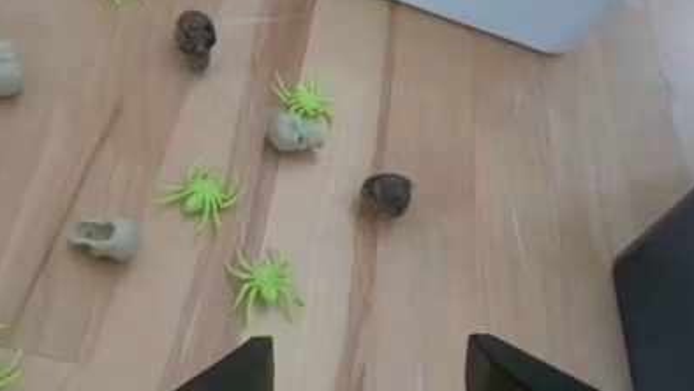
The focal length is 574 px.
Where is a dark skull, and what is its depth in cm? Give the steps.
Pixel: (386, 193)
Edges: (362, 195), (411, 195)
Apparent size = 411 - 362 = 49 px
True size ≈ 2.1 cm
Distance = focal length × true size / apparent size = 574 × 2.1 / 49 = 24.6 cm
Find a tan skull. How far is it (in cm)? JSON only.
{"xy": [104, 235], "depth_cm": 20.0}
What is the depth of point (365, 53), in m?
0.301
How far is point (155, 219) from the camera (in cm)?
21.9
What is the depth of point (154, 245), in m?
0.213
